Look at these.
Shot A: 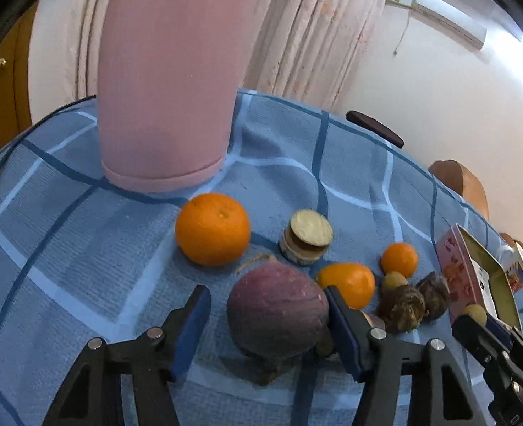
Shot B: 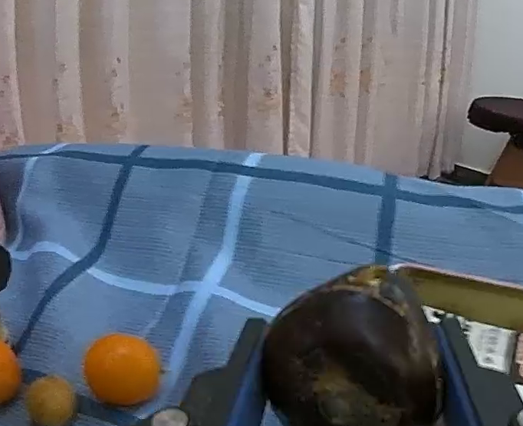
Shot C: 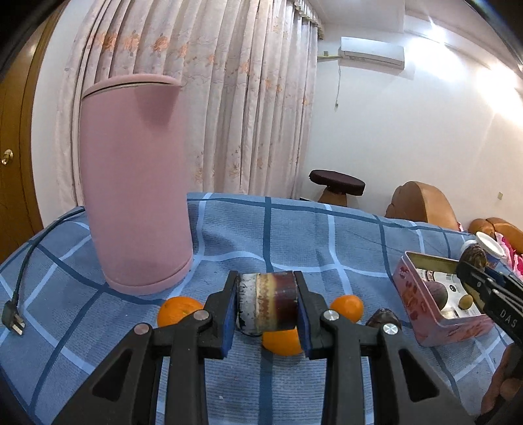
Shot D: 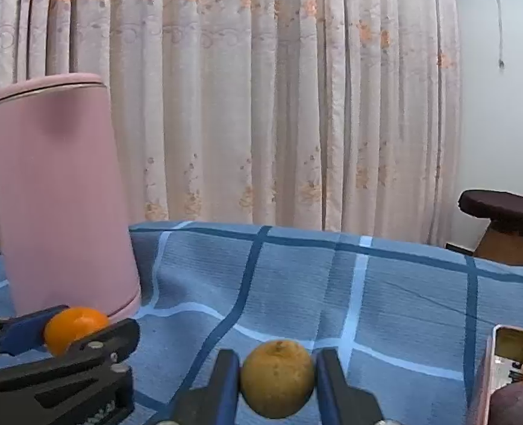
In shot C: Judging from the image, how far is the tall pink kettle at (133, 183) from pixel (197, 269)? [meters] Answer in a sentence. The distance separating the tall pink kettle at (133, 183) and pixel (197, 269) is roughly 0.140 m.
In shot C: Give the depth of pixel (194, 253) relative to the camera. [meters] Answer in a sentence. The distance from the camera to pixel (194, 253) is 0.281 m.
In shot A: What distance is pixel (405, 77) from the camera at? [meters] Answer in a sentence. In camera coordinates, pixel (405, 77) has a depth of 1.622 m.
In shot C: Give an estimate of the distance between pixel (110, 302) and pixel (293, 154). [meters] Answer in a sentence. The straight-line distance between pixel (110, 302) and pixel (293, 154) is 2.232 m.
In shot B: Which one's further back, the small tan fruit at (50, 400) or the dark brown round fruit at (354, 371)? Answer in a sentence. Of the small tan fruit at (50, 400) and the dark brown round fruit at (354, 371), the camera is farther from the small tan fruit.
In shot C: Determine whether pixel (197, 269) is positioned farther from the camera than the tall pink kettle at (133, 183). Yes
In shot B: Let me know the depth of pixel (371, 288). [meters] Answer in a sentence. Pixel (371, 288) appears at a camera distance of 0.101 m.
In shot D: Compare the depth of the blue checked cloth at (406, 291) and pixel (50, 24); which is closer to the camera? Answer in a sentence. Looking at the blue checked cloth at (406, 291) and pixel (50, 24), what sits nearer the lens is the blue checked cloth at (406, 291).
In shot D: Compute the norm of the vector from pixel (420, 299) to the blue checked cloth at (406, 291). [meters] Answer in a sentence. A straight line from pixel (420, 299) to the blue checked cloth at (406, 291) would be 0.016 m long.
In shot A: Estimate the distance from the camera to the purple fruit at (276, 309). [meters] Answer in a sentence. Seen from the camera, the purple fruit at (276, 309) lies at a depth of 0.078 m.
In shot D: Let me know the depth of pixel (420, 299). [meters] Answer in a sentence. The camera depth at pixel (420, 299) is 0.288 m.
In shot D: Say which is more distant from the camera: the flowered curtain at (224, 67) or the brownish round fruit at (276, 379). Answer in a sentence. Between the flowered curtain at (224, 67) and the brownish round fruit at (276, 379), the object deeper in the scene is the flowered curtain.
